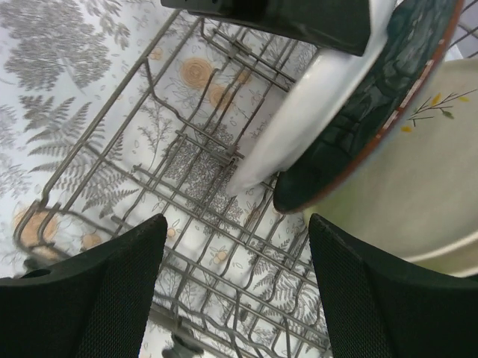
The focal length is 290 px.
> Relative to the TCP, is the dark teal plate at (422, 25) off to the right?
Yes
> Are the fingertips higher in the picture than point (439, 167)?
No
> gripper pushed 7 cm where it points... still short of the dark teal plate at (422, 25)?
Yes
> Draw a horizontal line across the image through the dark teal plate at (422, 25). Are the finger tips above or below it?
Below
